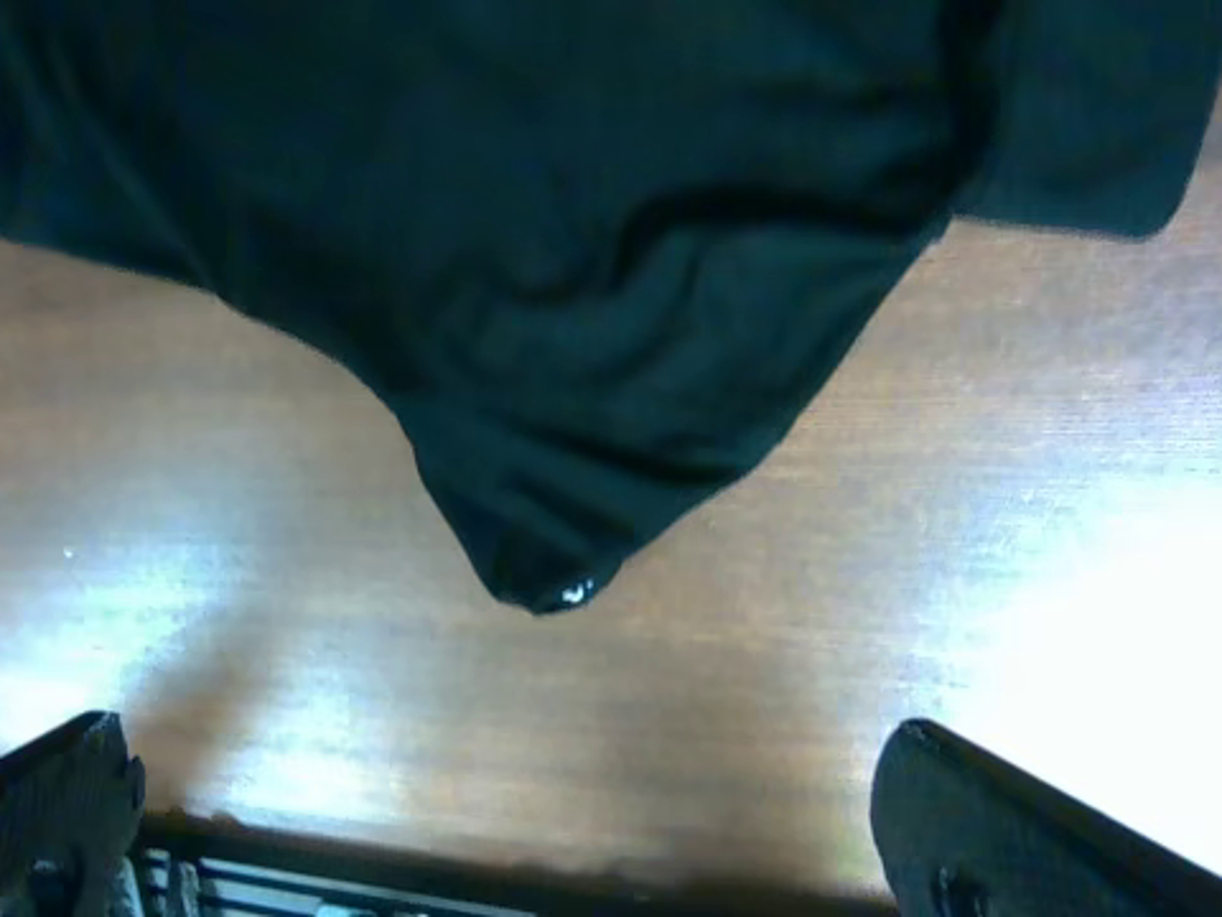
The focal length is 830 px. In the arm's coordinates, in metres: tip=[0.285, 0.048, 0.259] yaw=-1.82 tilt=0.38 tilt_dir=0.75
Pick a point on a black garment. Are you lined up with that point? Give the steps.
Black garment: at (581, 207)
Where the gripper would land: (709, 406)
Error right in the image ≈ -0.056 m
Error up in the image ≈ 0.078 m
Image right, in the arm's axes = (cos(yaw), sin(yaw)) = (cos(-1.82), sin(-1.82)) = (-0.247, -0.969)
Image up, in the arm's axes = (-sin(yaw), cos(yaw)) = (0.969, -0.247)
Move = error right * image right + error up * image up = -0.056 * (-0.247, -0.969) + 0.078 * (0.969, -0.247) = (0.089, 0.035) m
New position = tip + move = (0.285, 0.048) + (0.089, 0.035) = (0.374, 0.083) m
Length of the move = sqrt(0.089^2 + 0.035^2) = 0.096 m
Lined up (within 0.02 m)? 0.096 >= 0.02, so no
